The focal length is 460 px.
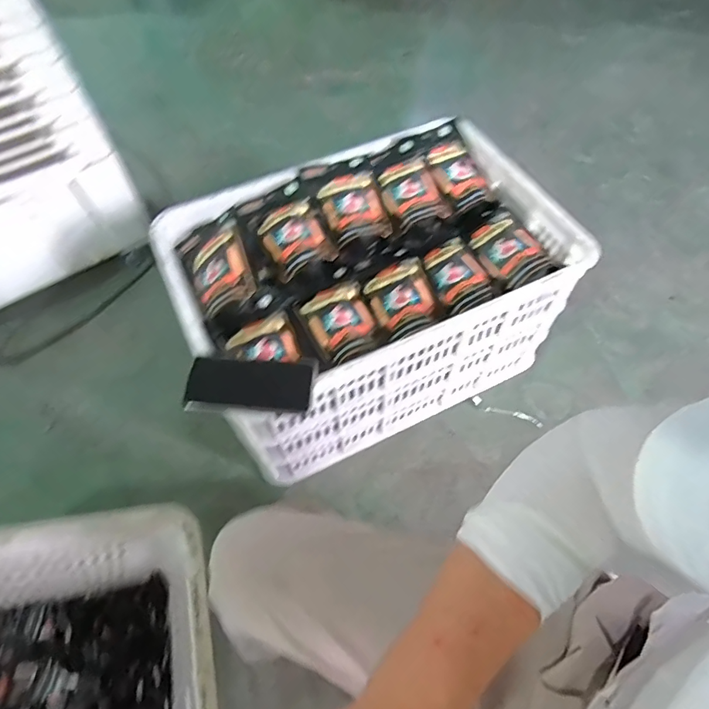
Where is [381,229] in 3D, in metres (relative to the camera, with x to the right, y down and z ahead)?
(0.044, -0.199, 0.743)

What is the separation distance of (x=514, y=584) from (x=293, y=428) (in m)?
0.469

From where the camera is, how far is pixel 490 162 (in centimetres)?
83.8

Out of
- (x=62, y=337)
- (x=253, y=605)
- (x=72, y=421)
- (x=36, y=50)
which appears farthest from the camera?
(x=62, y=337)

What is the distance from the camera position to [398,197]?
2.572 ft

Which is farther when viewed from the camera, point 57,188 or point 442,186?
point 57,188

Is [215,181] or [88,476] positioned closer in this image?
[88,476]

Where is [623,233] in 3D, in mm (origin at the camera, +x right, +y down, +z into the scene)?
(671, -302, 1158)

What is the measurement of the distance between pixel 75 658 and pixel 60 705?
0.047 m

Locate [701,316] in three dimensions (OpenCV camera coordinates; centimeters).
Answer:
(74.0, -8.2, 98.9)

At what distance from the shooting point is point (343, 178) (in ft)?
2.585

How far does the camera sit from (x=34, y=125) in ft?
2.662

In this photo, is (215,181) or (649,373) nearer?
(649,373)

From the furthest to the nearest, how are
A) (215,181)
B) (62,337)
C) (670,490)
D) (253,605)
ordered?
(215,181), (62,337), (253,605), (670,490)

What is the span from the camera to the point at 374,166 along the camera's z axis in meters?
0.853

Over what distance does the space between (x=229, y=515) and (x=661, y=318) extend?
95.0cm

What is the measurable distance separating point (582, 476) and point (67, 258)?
1.096m

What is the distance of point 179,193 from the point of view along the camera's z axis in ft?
4.528

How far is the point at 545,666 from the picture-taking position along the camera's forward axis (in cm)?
36.3

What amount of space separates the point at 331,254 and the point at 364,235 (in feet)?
0.205

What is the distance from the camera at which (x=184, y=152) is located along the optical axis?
136.4cm

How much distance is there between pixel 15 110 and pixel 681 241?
1412mm

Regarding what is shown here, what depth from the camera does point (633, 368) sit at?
935mm
